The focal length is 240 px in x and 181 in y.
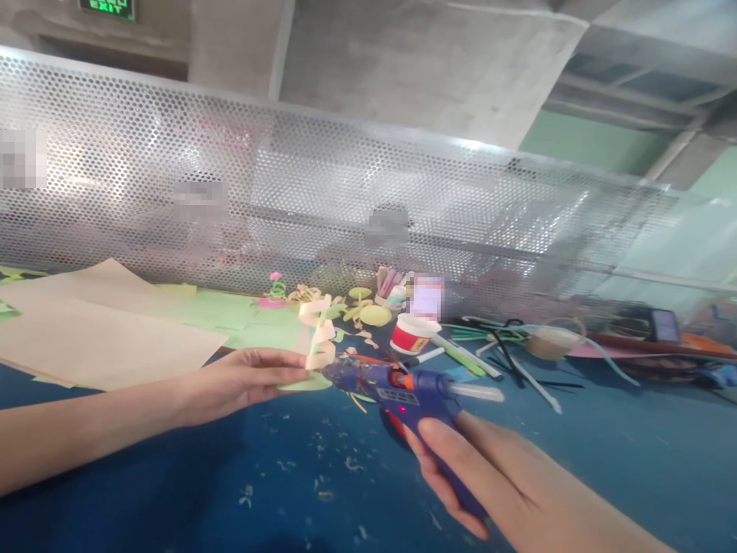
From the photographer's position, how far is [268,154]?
44.54 inches

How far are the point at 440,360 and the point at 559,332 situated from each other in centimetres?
29.4

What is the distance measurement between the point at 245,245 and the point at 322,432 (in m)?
1.165

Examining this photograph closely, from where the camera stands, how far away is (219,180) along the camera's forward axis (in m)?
1.074

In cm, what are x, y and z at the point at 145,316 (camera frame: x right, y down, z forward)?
(-35.3, 8.6, 30.9)

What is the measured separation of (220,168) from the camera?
1049 mm

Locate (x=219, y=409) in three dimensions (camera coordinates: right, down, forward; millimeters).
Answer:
(-126, 153, 181)

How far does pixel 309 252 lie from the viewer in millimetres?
1283

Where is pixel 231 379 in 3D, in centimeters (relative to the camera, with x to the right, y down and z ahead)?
(-11.4, 11.7, 18.1)

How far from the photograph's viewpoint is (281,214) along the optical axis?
120.7cm

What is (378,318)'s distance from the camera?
20.62 inches

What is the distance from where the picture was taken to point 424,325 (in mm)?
448

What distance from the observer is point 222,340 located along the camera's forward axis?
31.6 cm

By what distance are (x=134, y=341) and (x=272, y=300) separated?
0.903 ft

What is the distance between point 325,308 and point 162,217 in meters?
1.388

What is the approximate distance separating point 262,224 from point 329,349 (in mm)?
1166

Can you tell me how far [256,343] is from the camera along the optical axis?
34.7 centimetres
